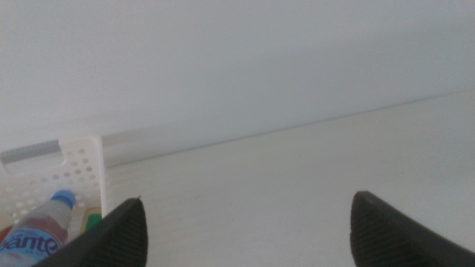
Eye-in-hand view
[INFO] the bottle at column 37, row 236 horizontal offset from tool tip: 232 millimetres left
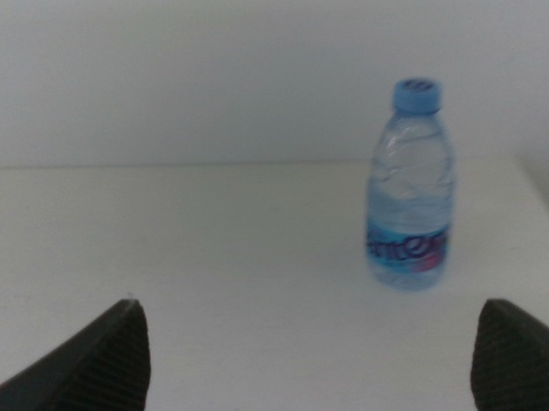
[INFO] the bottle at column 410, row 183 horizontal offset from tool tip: 80 millimetres right
